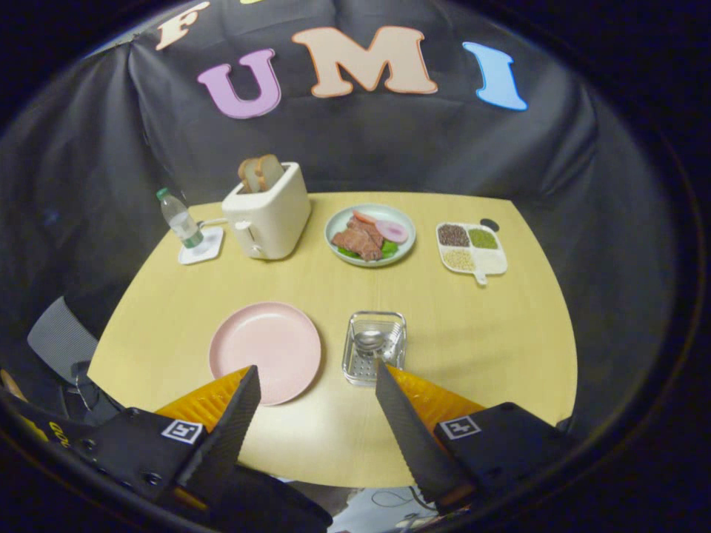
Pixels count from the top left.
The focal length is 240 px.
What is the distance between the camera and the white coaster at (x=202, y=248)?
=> That's 555 millimeters.
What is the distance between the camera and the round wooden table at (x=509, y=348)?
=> That's 349 millimeters.
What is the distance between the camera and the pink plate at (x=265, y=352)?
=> That's 371 millimeters.
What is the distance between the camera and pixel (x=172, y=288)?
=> That's 481 millimeters.
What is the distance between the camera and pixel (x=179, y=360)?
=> That's 351 millimeters.
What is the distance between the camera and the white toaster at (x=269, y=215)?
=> That's 429 millimeters.
